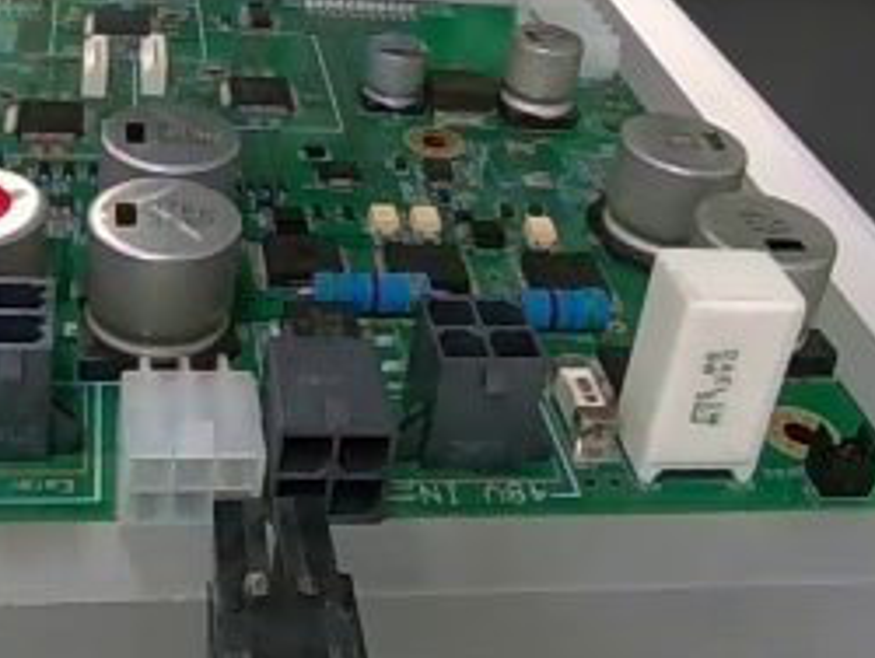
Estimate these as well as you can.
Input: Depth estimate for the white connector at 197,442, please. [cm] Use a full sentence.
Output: Relative to the camera, the white connector at 197,442 sits at a depth of 13.7 cm.
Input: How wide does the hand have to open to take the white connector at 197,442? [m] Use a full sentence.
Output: Measured across, the white connector at 197,442 comes to 0.015 m.
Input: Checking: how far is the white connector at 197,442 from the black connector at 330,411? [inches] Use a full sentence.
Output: As the crow flies, the white connector at 197,442 to the black connector at 330,411 is 0.5 in.
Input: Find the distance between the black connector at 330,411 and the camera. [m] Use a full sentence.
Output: The estimated depth of the black connector at 330,411 from the camera is 0.139 m.
